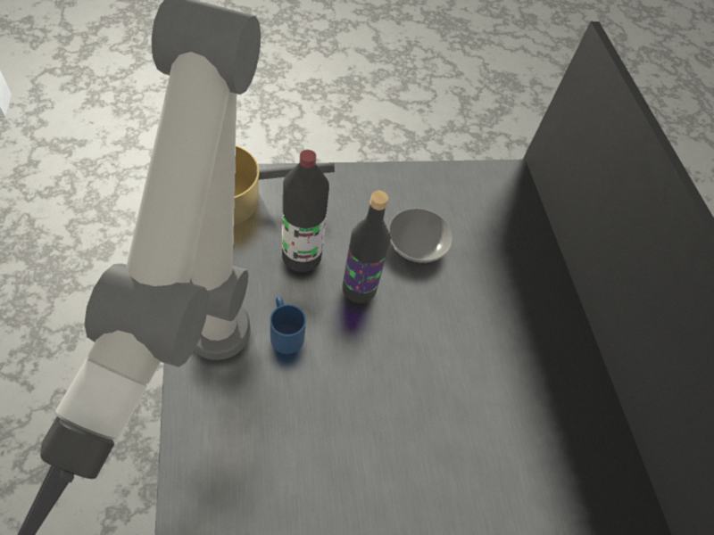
the bottle located at (367,252) depth value (centimeters) ... 109.0
the point at (37,481) camera distance (centimeters) ... 167.7
camera-to-point at (156,51) distance (centimeters) ... 69.4
